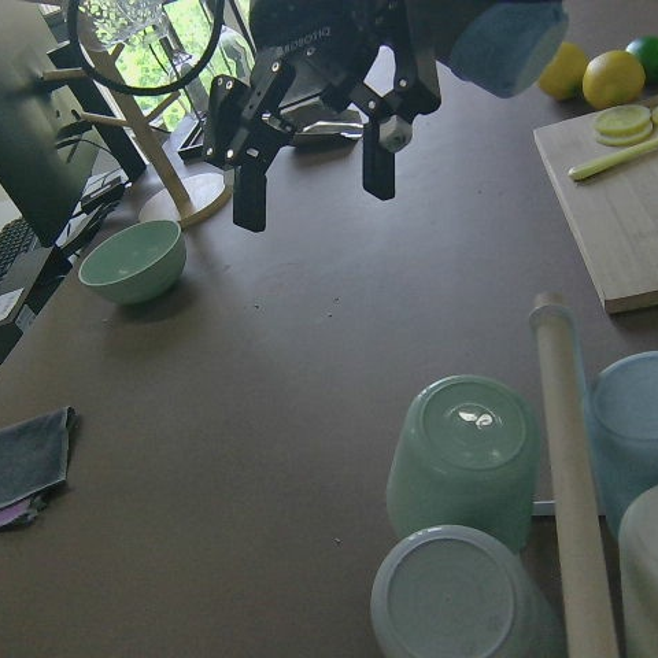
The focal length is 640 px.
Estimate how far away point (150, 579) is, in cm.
47.0
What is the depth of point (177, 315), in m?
0.731
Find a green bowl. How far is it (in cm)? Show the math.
Location: (110, 270)
Opposite edges: (85, 285), (184, 245)
Apparent size = √((184 - 85)² + (285 - 245)²) = 107 px
True size ≈ 12.8 cm
Depth = focal length · true size / apparent size = 640 · 12.8 / 107 = 76.6 cm
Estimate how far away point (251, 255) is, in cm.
78.1
